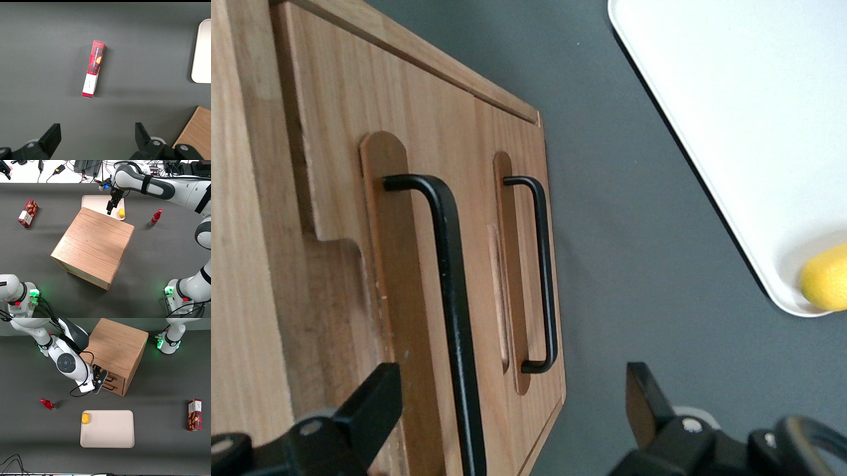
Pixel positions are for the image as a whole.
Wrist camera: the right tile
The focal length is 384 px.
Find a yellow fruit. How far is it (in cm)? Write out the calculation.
Position in the image: (827, 277)
Opposite edges: (823, 252), (823, 309)
Size in pixels = 309 − 252 = 57 px
True size ≈ 5.0 cm
Depth = focal length × true size / size in pixels = 384 × 5.0 / 57 = 33.7 cm
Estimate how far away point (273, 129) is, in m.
0.133
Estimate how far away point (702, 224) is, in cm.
38.9
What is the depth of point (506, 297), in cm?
30.9
